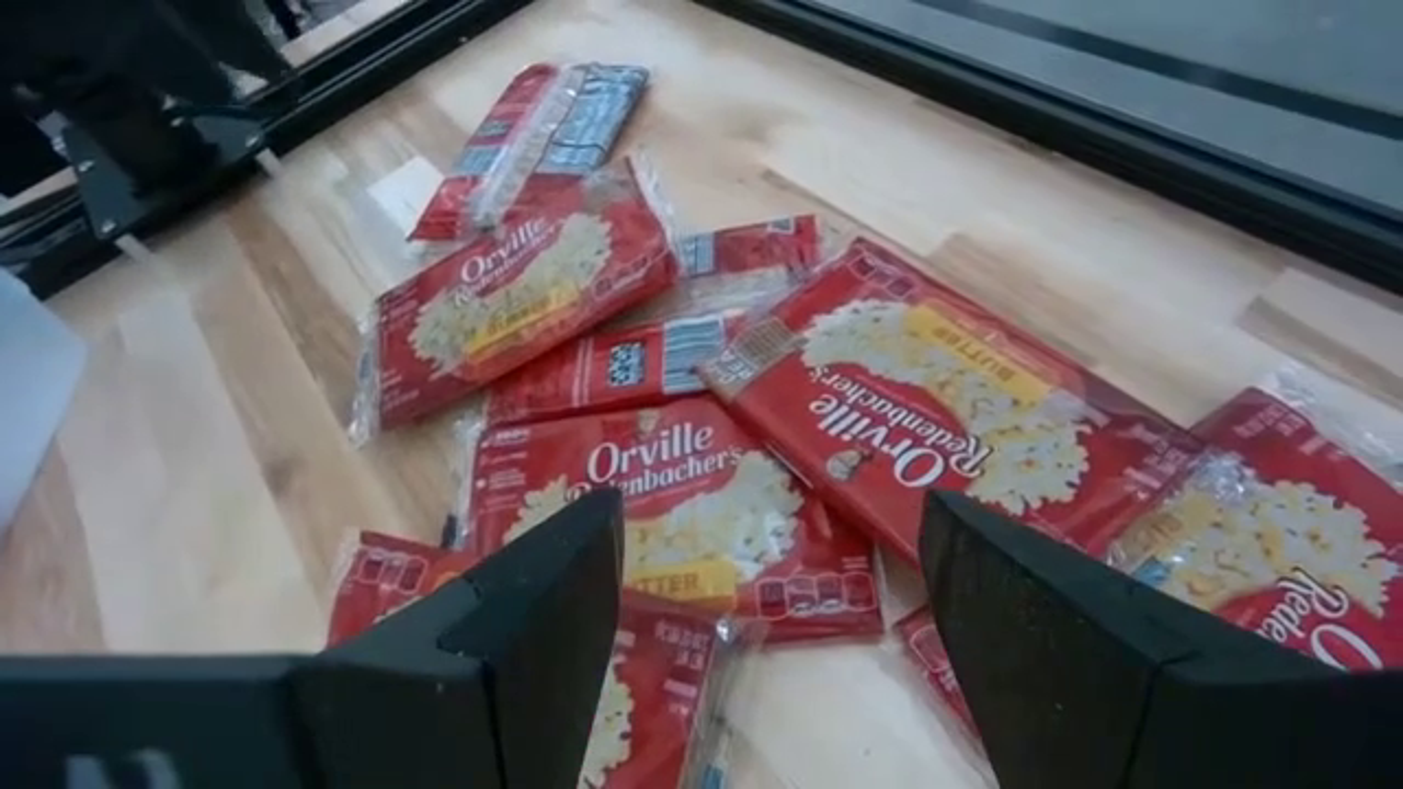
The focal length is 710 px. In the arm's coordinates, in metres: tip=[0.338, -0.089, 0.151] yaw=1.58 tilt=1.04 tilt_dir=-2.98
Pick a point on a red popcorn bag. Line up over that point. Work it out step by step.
Red popcorn bag: pixel (908, 397)
Where the gripper would land: (866, 744)
Offset right in the picture ≈ 0.033 m
Offset up in the picture ≈ 0.122 m
Picture right, in the arm's axes = (cos(yaw), sin(yaw)) = (cos(1.58), sin(1.58)) = (-0.009, 1.000)
Picture up, in the arm's axes = (-sin(yaw), cos(yaw)) = (-1.000, -0.009)
Move = offset right × picture right + offset up × picture up = 0.033 × (-0.009, 1.000) + 0.122 × (-1.000, -0.009) = (-0.122, 0.032) m
Goal = tip + move = (0.338, -0.089) + (-0.122, 0.032) = (0.216, -0.057) m
Distance to move = √((-0.122)² + 0.032²) = 0.126 m
Lined up to begin with (within 0.02 m)? 0.126 ≥ 0.02, so no
